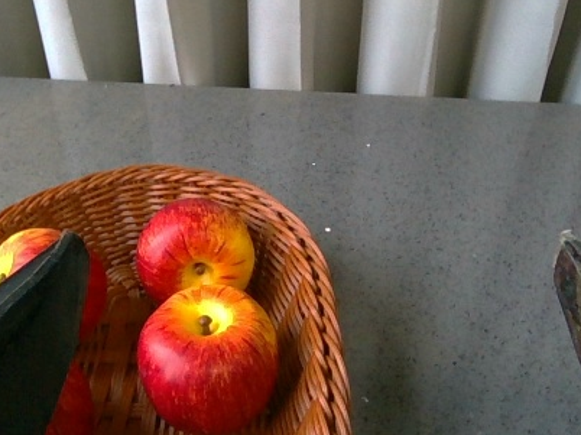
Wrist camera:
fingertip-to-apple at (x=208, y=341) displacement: left by 0.035 m, then down by 0.155 m, then forward by 0.111 m
